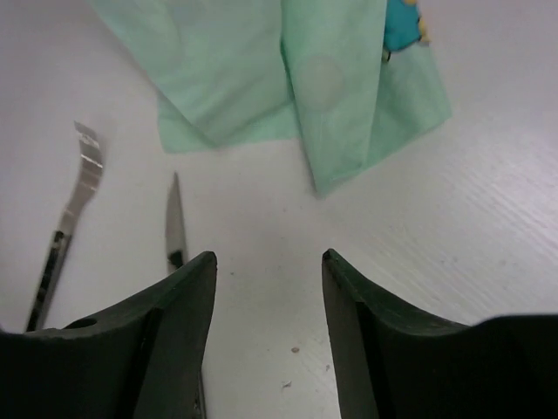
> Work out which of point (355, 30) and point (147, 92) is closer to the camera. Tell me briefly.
Closer: point (355, 30)
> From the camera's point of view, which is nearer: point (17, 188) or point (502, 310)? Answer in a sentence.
Point (502, 310) is nearer the lens.
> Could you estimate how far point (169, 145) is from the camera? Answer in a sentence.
I'd estimate 25.1 centimeters.
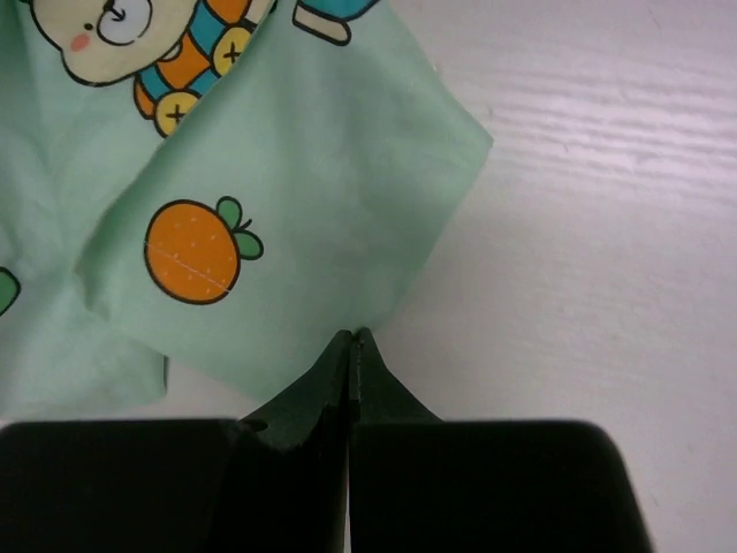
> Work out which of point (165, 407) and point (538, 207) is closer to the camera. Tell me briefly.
Closer: point (538, 207)
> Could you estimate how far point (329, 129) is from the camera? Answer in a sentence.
I'd estimate 14.2 centimeters.
